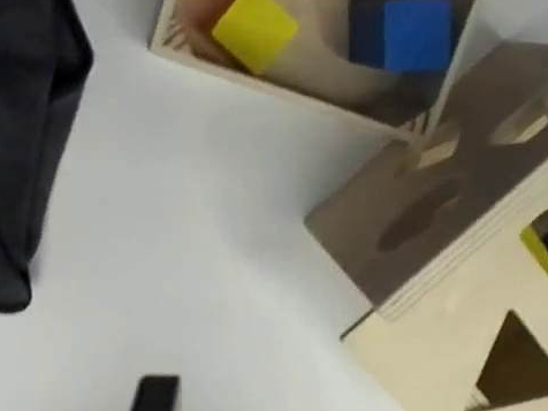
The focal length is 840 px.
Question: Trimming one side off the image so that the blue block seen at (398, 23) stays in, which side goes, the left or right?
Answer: left

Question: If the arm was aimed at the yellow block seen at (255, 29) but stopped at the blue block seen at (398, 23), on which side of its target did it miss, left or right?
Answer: right

